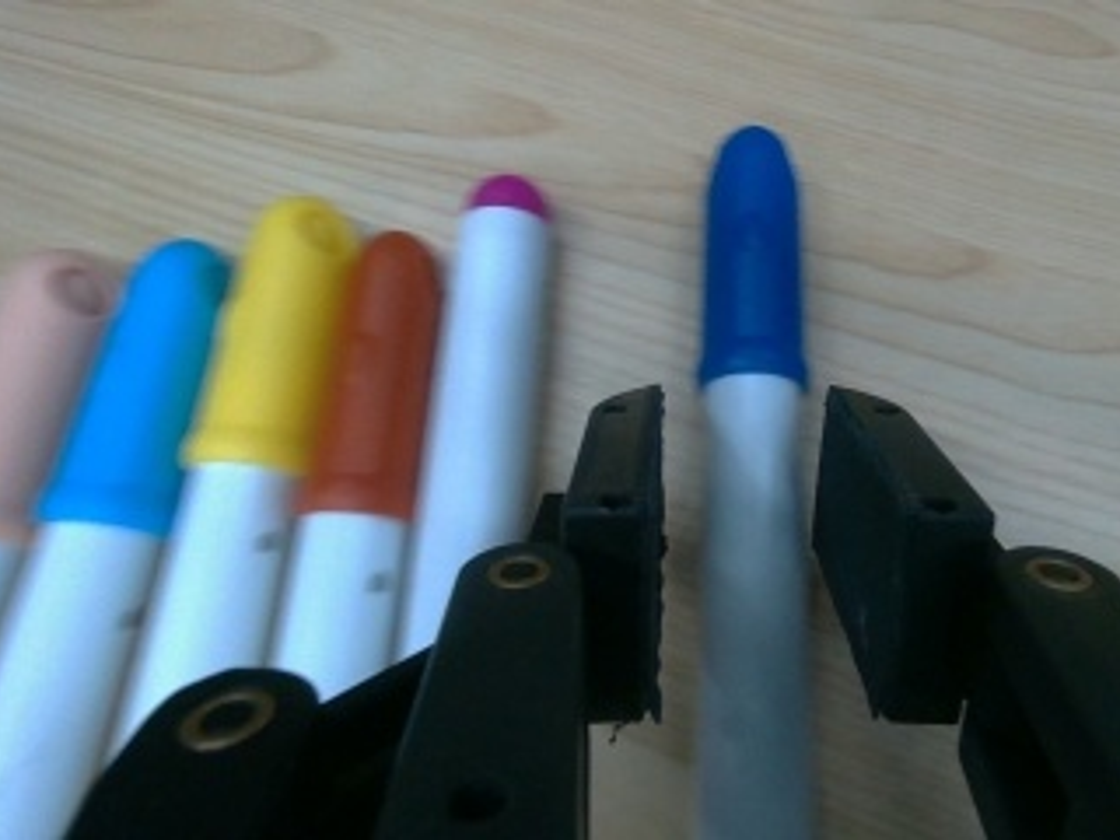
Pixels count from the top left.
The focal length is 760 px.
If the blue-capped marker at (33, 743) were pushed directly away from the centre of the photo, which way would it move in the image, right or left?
Left
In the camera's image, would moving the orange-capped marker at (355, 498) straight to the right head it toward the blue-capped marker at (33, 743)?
No
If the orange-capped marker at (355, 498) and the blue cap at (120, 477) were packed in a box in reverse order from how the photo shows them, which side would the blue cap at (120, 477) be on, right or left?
Right
